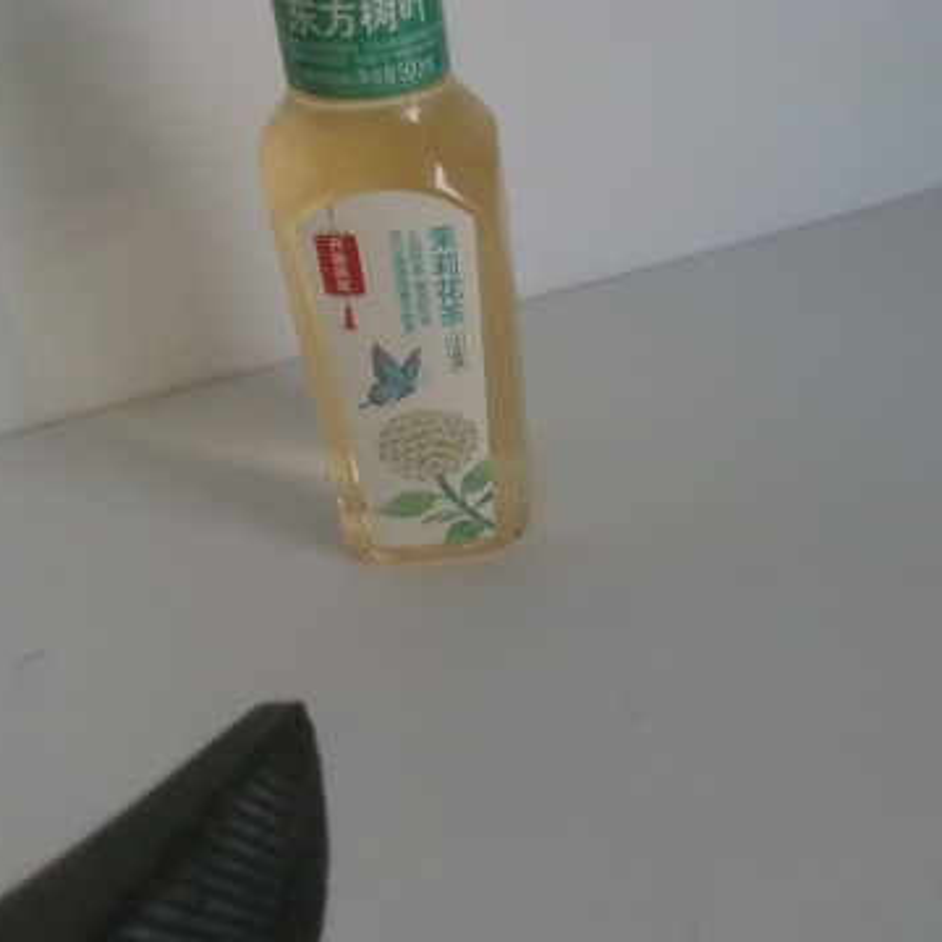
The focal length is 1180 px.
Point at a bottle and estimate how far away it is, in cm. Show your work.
Pixel: (380, 145)
Endpoints: (289, 288), (510, 261)
Size in pixels = √((510 − 289)² + (288 − 261)²) = 223 px
True size ≈ 5.8 cm
Depth = focal length × true size ÷ size in pixels = 1180 × 5.8 ÷ 223 = 30.7 cm
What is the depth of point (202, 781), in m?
0.098
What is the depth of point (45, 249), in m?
0.401
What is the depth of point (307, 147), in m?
0.292
